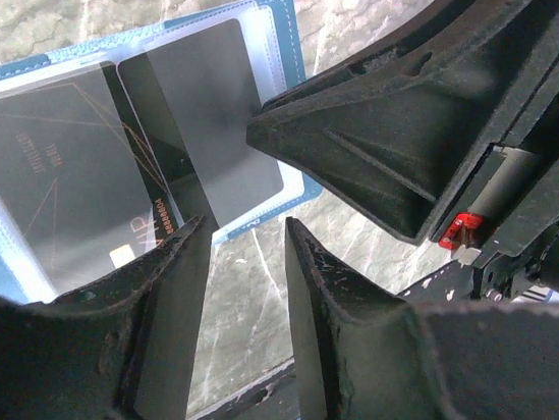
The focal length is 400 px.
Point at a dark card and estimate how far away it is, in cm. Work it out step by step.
Pixel: (63, 154)
Opposite edges: (3, 203), (145, 141)
Size in pixels = √((145 - 3)² + (203 - 141)²) = 155 px
True size ≈ 5.6 cm
Depth = focal length · true size / size in pixels = 400 · 5.6 / 155 = 14.5 cm
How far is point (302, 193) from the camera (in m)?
0.217
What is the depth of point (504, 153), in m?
0.110
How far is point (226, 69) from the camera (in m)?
0.173
